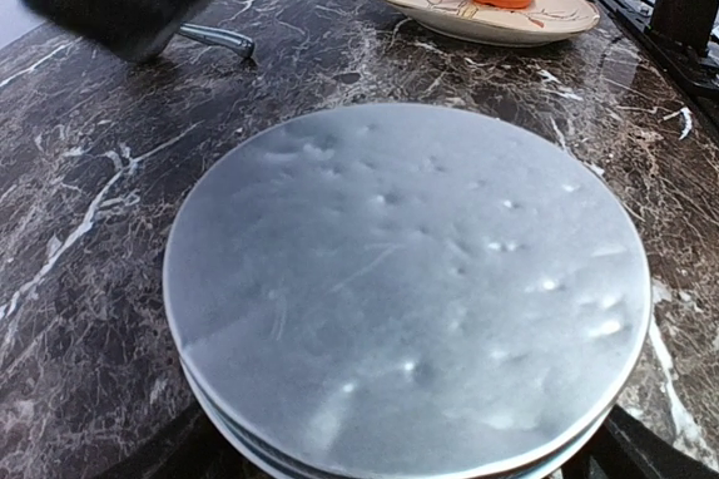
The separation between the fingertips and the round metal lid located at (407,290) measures 49 mm.
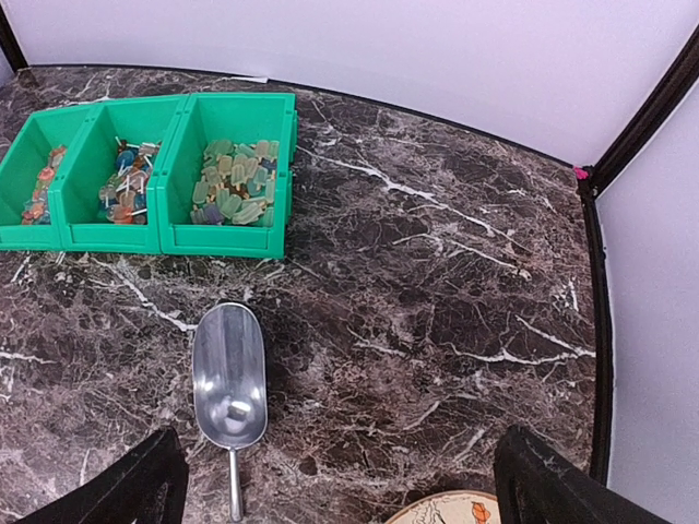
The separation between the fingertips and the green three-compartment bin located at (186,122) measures 359 mm.
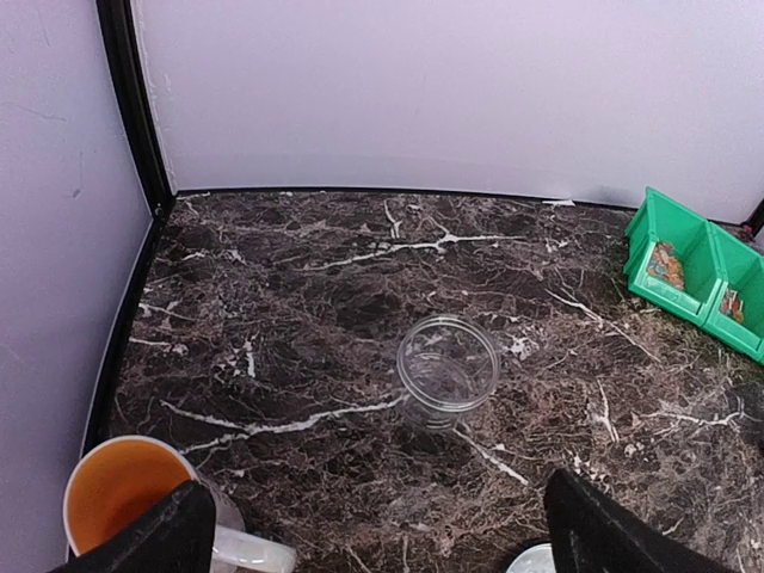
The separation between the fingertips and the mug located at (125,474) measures 214 mm.
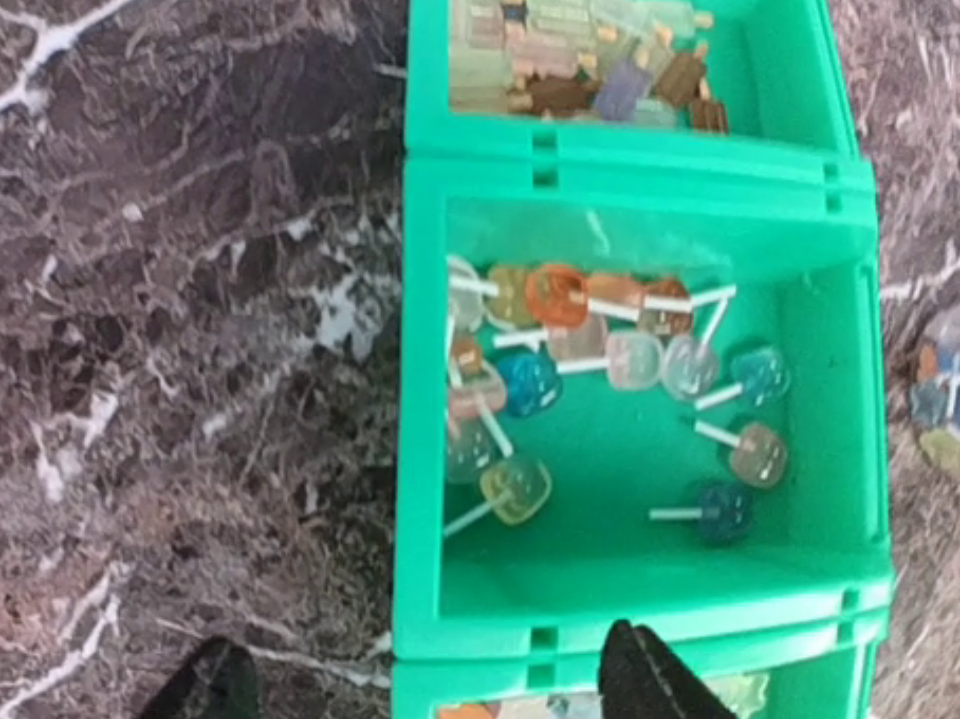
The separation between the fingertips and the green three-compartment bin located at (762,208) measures 155 mm.
